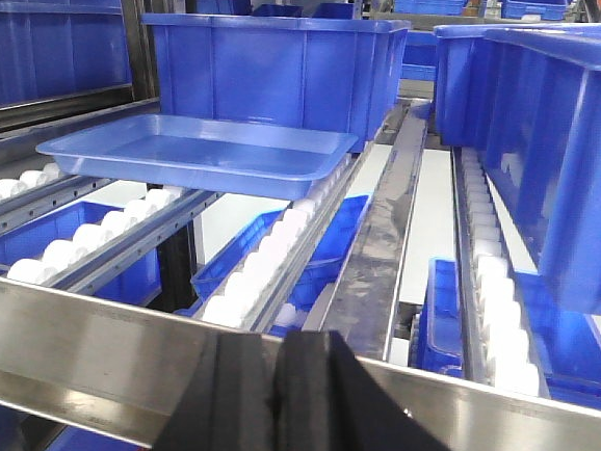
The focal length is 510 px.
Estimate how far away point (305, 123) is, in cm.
75.8
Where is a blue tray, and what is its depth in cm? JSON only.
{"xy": [198, 152], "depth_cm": 68.0}
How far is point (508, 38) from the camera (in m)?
0.54
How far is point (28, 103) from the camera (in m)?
0.76
